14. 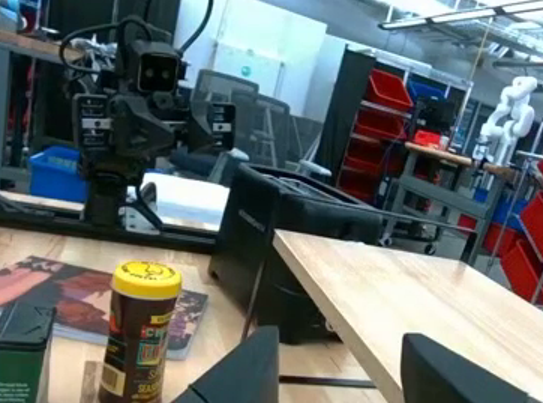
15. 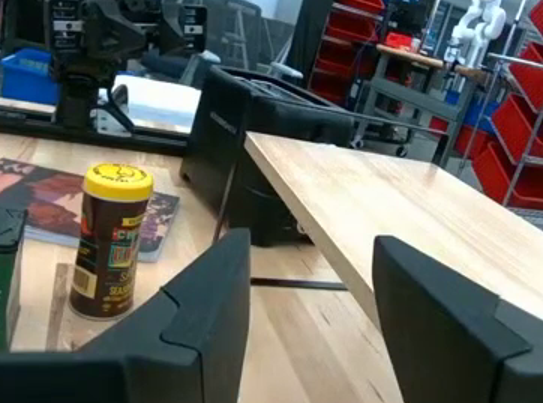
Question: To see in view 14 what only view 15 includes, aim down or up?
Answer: down

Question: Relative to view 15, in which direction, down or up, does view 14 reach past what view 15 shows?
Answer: up

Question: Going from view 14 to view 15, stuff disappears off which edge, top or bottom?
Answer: top

